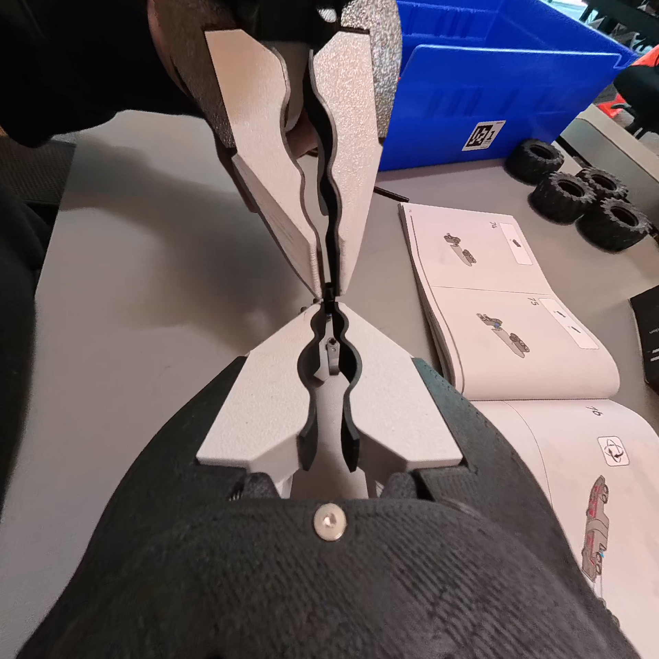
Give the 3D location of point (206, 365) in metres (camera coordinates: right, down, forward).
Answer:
(-0.077, 0.022, 0.172)

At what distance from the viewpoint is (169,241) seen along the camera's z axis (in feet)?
0.698

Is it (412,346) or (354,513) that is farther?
(412,346)

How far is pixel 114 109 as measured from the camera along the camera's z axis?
0.194 m

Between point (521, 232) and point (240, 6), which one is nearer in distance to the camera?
point (240, 6)

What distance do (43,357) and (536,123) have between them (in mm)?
500

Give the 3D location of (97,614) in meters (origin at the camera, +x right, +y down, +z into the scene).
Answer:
(-0.033, 0.041, 0.040)

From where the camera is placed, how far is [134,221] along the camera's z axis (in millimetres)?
216

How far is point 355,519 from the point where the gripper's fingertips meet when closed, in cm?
11.4

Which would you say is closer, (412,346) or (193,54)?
(193,54)

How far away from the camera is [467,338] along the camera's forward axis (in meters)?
0.193

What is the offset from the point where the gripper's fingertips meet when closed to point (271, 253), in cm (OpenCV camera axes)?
(-4.6, -4.7, 6.9)

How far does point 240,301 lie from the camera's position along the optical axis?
0.197 m

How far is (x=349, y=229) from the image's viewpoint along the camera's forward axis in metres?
0.117

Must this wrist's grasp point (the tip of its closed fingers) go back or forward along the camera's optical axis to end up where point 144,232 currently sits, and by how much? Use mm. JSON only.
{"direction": "forward", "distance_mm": 60}

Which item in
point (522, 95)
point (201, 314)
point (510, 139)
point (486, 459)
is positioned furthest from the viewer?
point (510, 139)

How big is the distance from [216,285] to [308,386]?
0.100 m

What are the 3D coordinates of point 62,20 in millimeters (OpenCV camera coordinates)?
(-143, -166, 148)

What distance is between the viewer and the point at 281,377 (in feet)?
0.283

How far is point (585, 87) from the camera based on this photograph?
293 millimetres

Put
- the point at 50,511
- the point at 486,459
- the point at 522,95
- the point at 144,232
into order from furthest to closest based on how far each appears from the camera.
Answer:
the point at 522,95 > the point at 144,232 > the point at 50,511 > the point at 486,459

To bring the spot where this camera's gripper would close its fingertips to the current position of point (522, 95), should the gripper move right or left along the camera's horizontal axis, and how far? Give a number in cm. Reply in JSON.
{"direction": "right", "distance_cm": 19.0}

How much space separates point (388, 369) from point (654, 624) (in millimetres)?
209

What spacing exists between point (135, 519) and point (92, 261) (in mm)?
209

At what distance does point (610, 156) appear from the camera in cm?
40.0

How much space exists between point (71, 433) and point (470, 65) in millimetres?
377
